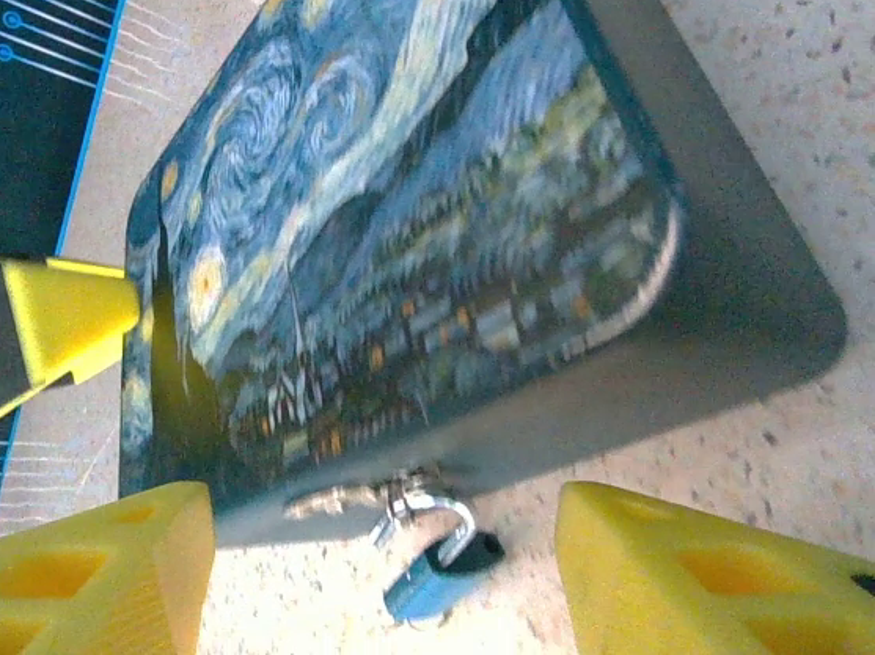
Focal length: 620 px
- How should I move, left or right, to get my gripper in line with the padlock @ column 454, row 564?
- right
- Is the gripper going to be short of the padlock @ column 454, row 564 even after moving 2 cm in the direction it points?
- yes
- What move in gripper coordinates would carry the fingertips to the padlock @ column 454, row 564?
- right by 1.8 cm; down by 5.4 cm; forward by 3.5 cm
